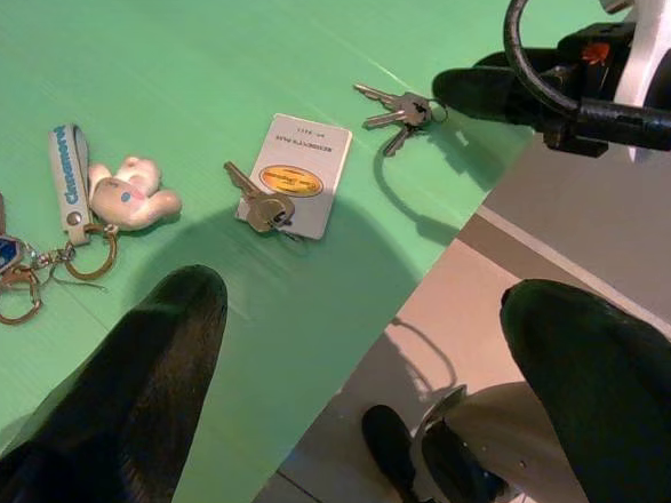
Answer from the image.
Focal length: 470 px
Tell me the distance between the spot at (213,360) and the spot at (350,157). Report lengths in m. Answer in JSON.
=> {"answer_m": 0.205}
Is the distance from the camera to the spot at (350,157) greater than the distance to the spot at (213,360)? Answer in JSON.
=> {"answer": true}
Of the two, the spot at (88,234) and the spot at (496,148), which one is farther back? Answer in JSON.
=> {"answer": "spot at (496,148)"}
distance from camera to the spot at (68,15) (m)? Answer in JSON.
=> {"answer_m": 0.294}
